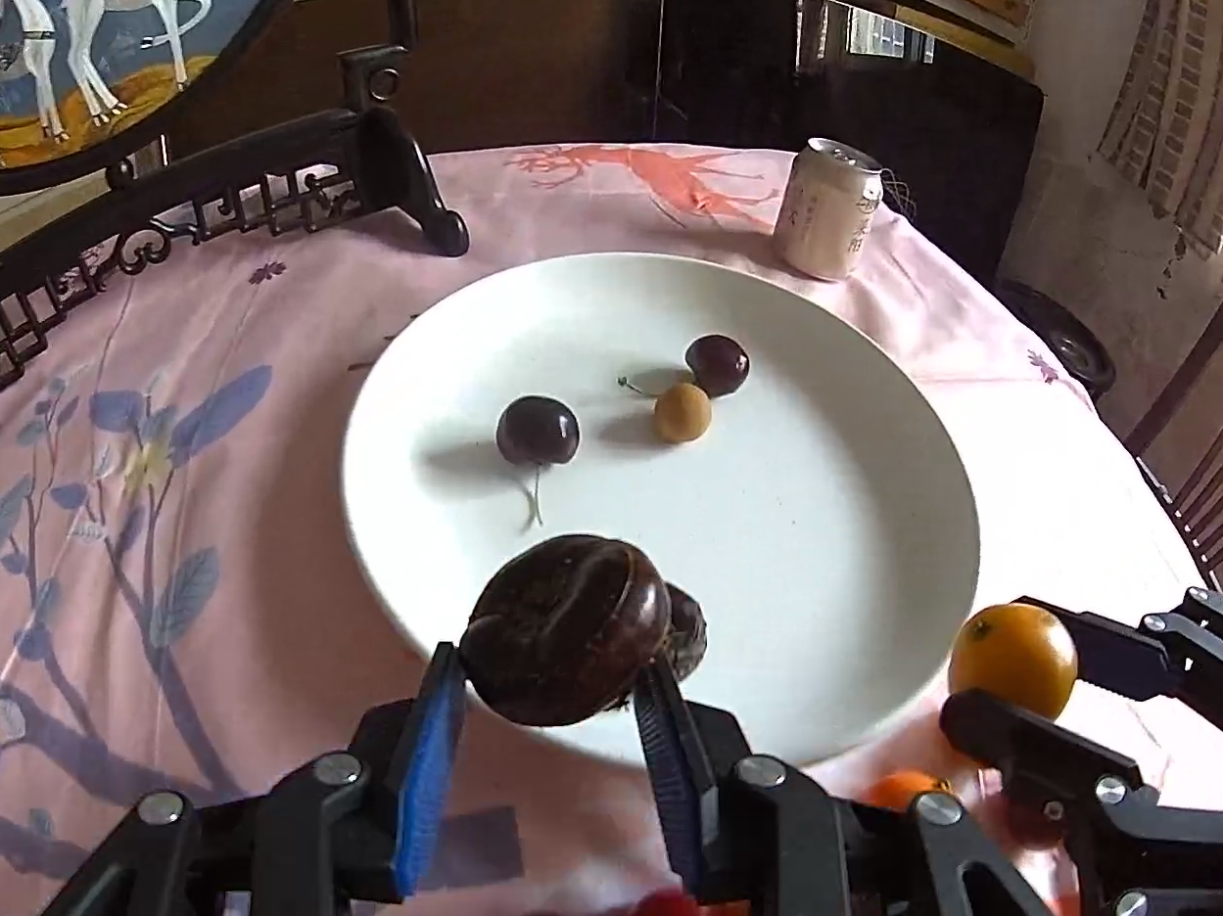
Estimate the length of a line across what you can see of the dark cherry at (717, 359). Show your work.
True size ≈ 2.8 cm
Edge pixels: (706, 336), (732, 392)
Size in pixels = √((732 − 706)² + (392 − 336)²) = 62 px
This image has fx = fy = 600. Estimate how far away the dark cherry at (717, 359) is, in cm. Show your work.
Distance from the camera = focal length × true size / size in pixels = 600 × 2.8 / 62 = 27.1 cm
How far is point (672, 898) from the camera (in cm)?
13.6
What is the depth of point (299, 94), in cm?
79.1
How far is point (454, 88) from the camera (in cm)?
84.1
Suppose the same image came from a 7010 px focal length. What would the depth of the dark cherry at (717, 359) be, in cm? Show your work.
Distance from the camera = focal length × true size / size in pixels = 7010 × 2.8 / 62 = 316.6 cm
